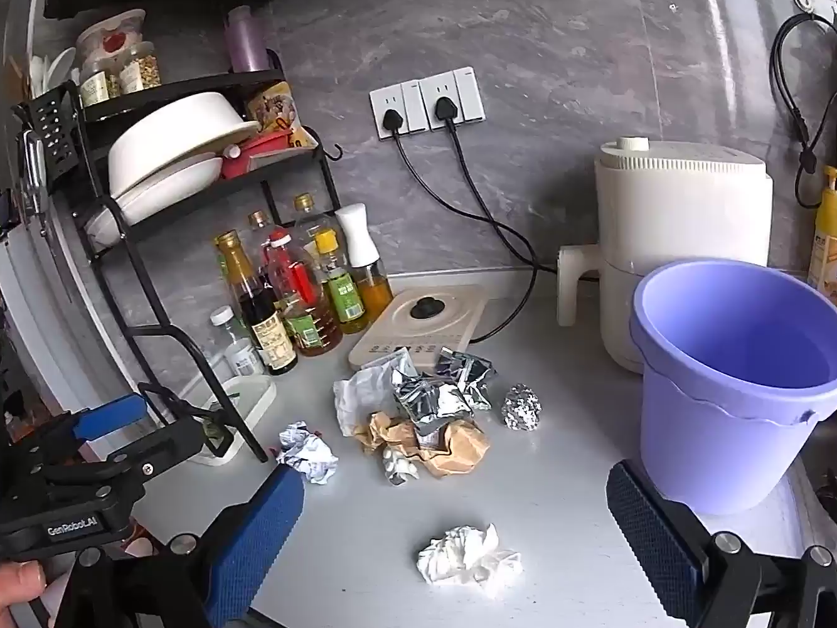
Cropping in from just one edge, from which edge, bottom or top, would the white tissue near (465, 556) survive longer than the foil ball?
Top.
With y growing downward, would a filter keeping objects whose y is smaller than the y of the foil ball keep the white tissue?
No.
